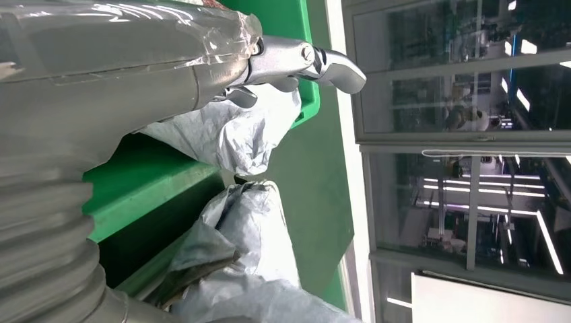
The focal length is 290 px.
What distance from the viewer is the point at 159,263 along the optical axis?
0.23 metres

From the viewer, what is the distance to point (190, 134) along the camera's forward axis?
0.612 feet
